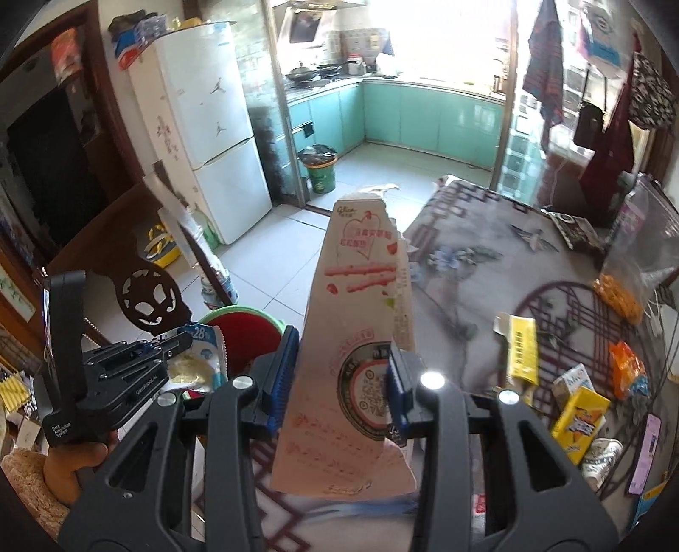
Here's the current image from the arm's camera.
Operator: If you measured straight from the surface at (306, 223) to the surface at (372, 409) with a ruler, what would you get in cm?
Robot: 174.6
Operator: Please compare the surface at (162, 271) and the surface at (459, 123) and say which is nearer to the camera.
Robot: surface at (162, 271)
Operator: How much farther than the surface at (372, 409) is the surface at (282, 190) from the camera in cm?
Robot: 185.2
